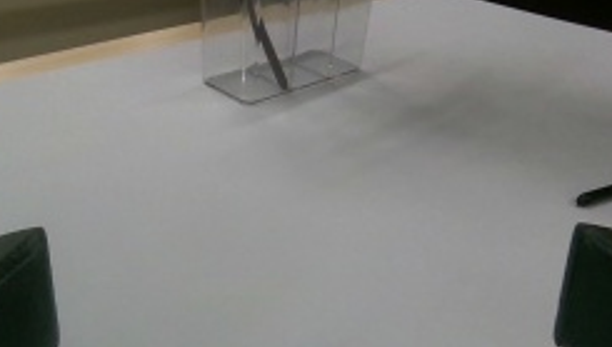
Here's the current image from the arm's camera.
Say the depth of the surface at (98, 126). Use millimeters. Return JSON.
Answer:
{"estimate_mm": 345}
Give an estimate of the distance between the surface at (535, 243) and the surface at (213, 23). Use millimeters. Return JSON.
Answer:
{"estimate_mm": 253}
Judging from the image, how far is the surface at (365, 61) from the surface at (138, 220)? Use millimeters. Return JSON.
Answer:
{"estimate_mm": 287}
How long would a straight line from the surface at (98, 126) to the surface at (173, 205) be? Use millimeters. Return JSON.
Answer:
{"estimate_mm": 106}
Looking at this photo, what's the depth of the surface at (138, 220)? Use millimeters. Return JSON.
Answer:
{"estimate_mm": 264}
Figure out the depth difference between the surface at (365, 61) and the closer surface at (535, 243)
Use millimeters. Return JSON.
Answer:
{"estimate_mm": 207}
